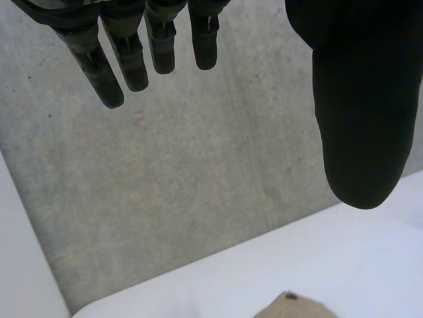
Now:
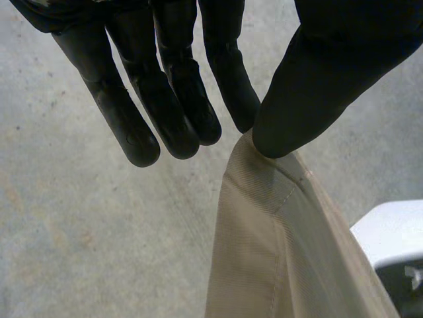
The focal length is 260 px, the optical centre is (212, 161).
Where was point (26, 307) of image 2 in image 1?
[79, 164]
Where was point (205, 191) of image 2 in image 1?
[266, 98]
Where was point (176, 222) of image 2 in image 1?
[229, 122]
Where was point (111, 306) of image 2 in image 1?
[153, 185]
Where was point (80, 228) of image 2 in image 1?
[134, 104]
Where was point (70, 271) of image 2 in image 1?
[120, 143]
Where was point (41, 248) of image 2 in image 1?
[96, 114]
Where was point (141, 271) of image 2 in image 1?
[186, 162]
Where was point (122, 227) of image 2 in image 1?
[175, 114]
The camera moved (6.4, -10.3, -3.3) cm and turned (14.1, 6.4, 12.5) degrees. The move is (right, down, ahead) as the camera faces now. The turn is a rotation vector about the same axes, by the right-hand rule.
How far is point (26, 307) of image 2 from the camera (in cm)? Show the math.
Match in image 1: (79, 164)
Lens distortion: small
Corrected for the turn = (79, 164) rotated by (-14.1, -6.4, -12.5) degrees = (44, 268)
Shift in y = 268 − 307 = -39 px
Pixels from centre = 268 − 161 = 107 px
Depth = (focal length × move down − pixels from centre × move ahead) ÷ shift = (260 × (-10.3) − 107 × (-3.3)) ÷ (-39) = (-2678 − (-353.1)) ÷ (-39) = -2324.9 ÷ (-39) = 59.6 cm
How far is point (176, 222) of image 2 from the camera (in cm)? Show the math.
Match in image 1: (229, 122)
Lens distortion: small
Corrected for the turn = (229, 122) rotated by (-14.1, -6.4, -12.5) degrees = (198, 186)
Shift in y = 186 − 222 = -36 px
Pixels from centre = 186 − 161 = 25 px
Depth = (focal length × move down − pixels from centre × move ahead) ÷ shift = (260 × (-10.3) − 25 × (-3.3)) ÷ (-36) = (-2678 − (-82.5)) ÷ (-36) = -2595.5 ÷ (-36) = 72.1 cm
